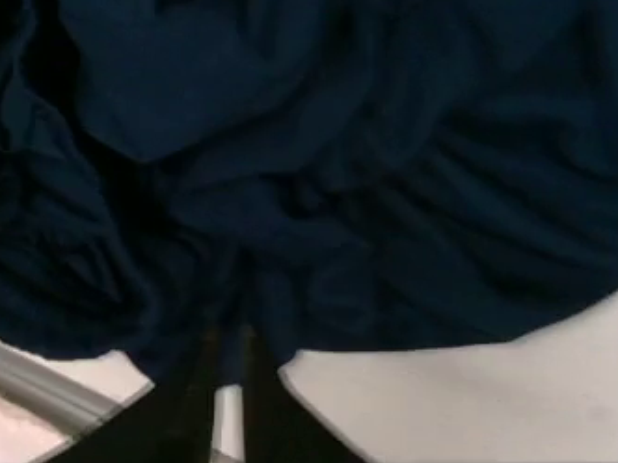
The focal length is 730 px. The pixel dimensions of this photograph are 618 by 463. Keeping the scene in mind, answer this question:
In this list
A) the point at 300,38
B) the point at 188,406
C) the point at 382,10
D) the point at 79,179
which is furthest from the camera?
the point at 79,179

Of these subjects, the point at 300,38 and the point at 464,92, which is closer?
the point at 300,38

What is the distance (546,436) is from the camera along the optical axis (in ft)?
1.04

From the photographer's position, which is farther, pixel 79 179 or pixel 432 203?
pixel 79 179

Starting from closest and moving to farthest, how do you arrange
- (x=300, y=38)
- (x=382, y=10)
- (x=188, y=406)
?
(x=188, y=406) → (x=300, y=38) → (x=382, y=10)

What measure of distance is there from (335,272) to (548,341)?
0.309 ft

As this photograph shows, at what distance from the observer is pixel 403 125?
28.1 cm

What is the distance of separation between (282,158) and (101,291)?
0.12 meters

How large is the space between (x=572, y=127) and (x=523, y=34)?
0.04 meters

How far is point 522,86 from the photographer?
280 mm

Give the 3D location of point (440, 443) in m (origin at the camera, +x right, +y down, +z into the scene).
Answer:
(0.059, 0.096, 0.330)

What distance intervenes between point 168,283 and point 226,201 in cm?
4.7

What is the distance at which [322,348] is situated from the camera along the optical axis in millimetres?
331

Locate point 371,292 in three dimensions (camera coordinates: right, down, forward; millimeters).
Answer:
(25, 25, 296)

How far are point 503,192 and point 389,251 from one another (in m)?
0.05

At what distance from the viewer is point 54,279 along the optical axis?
338 mm

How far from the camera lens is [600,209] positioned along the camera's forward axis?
27.9 centimetres

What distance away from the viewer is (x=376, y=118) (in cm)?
27.7

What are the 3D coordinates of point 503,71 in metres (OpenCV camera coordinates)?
(0.072, -0.060, 0.281)

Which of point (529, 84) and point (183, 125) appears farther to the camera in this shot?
point (529, 84)

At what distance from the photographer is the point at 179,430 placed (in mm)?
89

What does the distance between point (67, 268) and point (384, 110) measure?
171 mm

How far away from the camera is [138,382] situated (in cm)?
36.5
